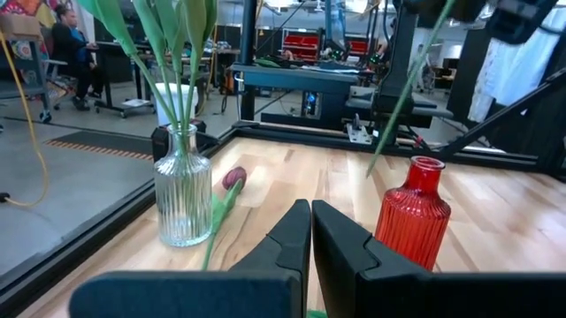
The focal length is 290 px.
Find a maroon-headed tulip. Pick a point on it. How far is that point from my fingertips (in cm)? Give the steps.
Where the fingertips would meet: at (312, 211), depth: about 11.0 cm
Maroon-headed tulip: at (233, 179), depth: about 42.6 cm
Ahead = object depth - fingertip depth = 42.6 - 11.0 = 31.6 cm
Right of the fingertips: about -8.8 cm
Down from the fingertips: about 0.8 cm
Total distance = sqrt(ahead^2 + right^2 + down^2) = sqrt(31.6^2 + (-8.8)^2 + 0.8^2) = 32.8 cm
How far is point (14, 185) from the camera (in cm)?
206.6
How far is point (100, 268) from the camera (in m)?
0.271
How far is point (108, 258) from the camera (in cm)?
28.4
